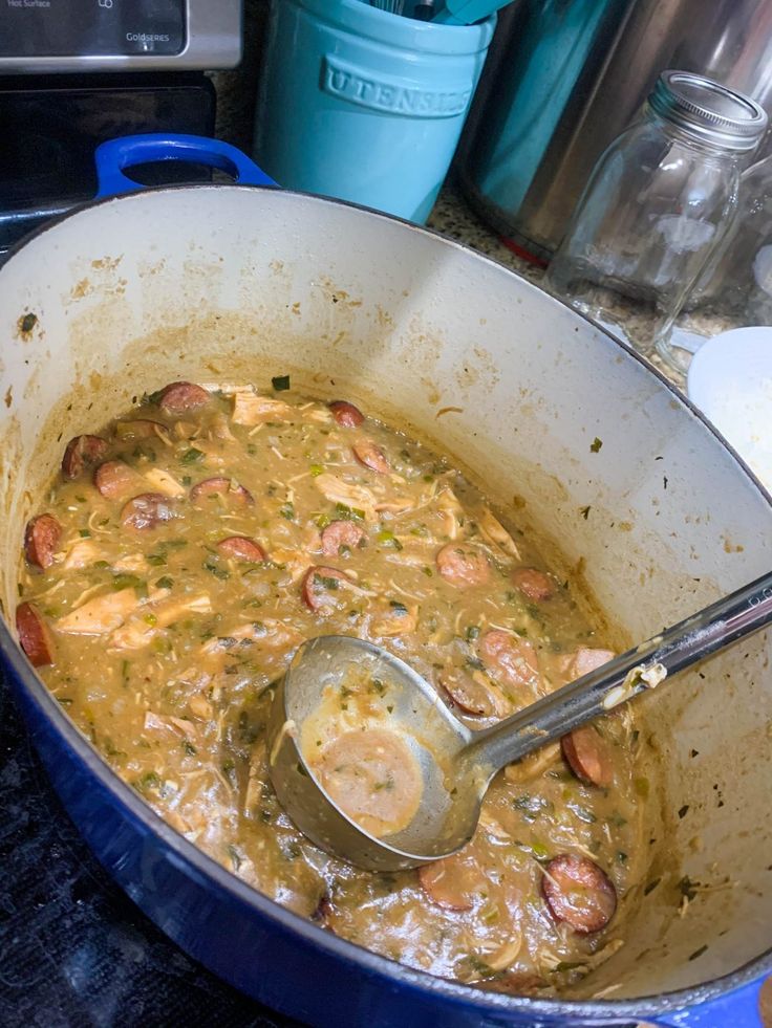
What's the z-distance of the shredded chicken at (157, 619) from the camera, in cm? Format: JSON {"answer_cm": 55.5}
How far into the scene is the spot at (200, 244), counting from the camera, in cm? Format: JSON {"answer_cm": 59.9}
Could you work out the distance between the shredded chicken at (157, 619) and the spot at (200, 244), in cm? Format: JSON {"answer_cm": 19.4}
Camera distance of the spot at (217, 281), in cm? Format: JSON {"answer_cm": 62.9}
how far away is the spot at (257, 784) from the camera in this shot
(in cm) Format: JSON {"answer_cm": 51.0}
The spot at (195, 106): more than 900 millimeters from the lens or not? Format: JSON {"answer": false}
